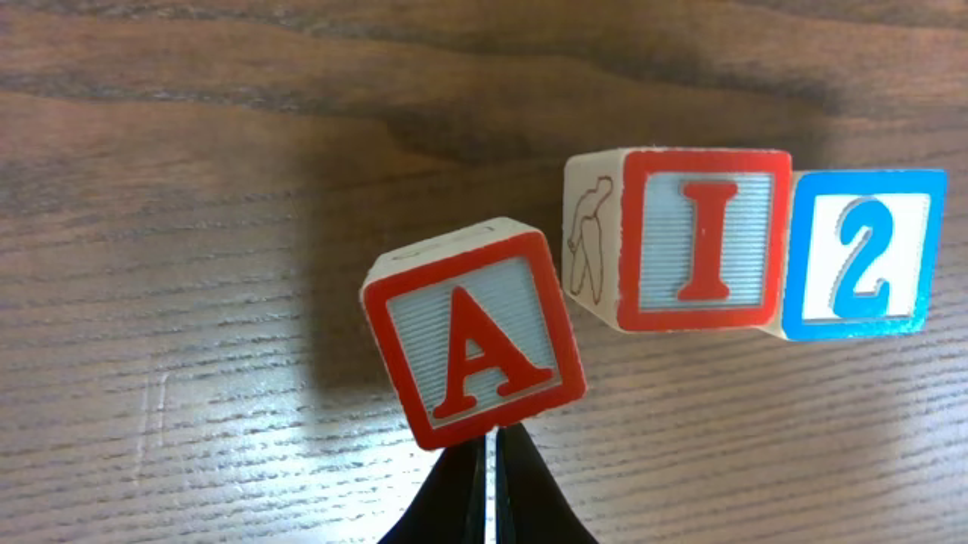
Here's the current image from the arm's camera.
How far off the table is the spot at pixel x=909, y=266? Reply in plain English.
It's 3.1 cm up.
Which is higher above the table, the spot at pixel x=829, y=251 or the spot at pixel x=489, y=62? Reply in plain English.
The spot at pixel x=829, y=251 is higher.
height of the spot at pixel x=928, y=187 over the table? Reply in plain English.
Its height is 3.0 cm.
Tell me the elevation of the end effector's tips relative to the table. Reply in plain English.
The drop is 1.7 cm.
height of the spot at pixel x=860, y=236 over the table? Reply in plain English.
It's 3.0 cm up.
